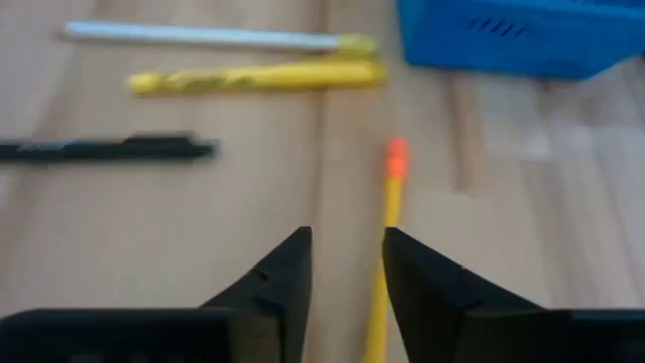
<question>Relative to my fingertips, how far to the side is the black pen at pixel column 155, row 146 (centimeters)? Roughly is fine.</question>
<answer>9 centimeters to the left.</answer>
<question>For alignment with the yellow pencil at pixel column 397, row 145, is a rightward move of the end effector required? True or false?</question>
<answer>True.</answer>
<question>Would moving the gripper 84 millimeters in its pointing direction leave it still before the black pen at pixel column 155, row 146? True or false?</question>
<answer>False.</answer>
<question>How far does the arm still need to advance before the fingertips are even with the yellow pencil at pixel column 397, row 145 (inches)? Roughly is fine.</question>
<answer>~3 inches.</answer>
